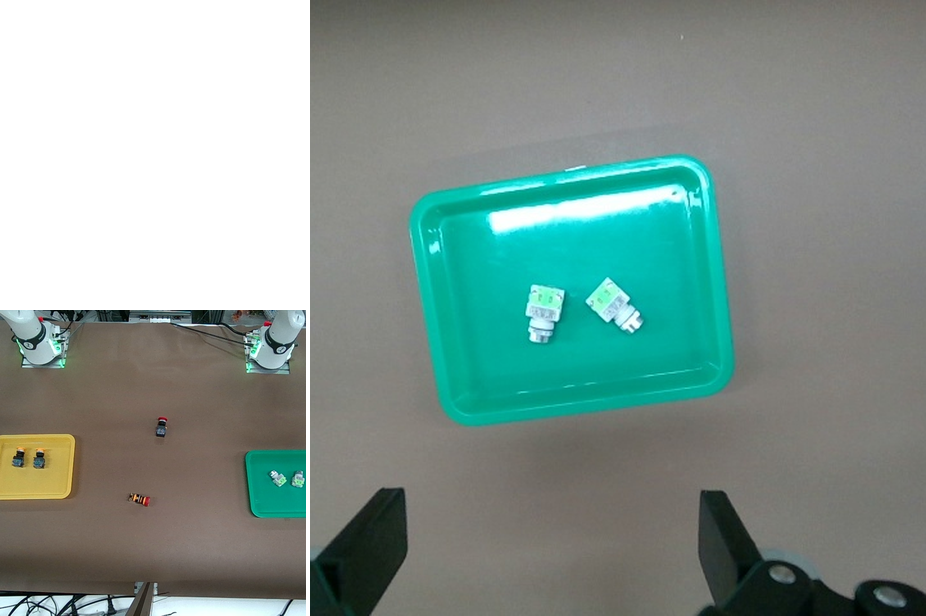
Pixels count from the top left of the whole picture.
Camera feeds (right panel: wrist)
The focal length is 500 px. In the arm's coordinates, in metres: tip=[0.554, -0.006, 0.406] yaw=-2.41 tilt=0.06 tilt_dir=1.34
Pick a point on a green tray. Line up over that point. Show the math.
Green tray: at (582, 237)
Where the gripper would land: (595, 323)
Error right in the image ~ -0.012 m
Error up in the image ~ 0.098 m
Image right, in the arm's axes = (cos(yaw), sin(yaw)) = (cos(-2.41), sin(-2.41)) = (-0.744, -0.668)
Image up, in the arm's axes = (-sin(yaw), cos(yaw)) = (0.668, -0.744)
Move = error right * image right + error up * image up = -0.012 * (-0.744, -0.668) + 0.098 * (0.668, -0.744) = (0.074, -0.065) m
Goal = tip + move = (0.554, -0.006) + (0.074, -0.065) = (0.628, -0.071) m
Length of the move = sqrt(0.074**2 + (-0.065)**2) = 0.098 m
Lined up before the move (within 0.02 m)? 0.098 >= 0.02, so no
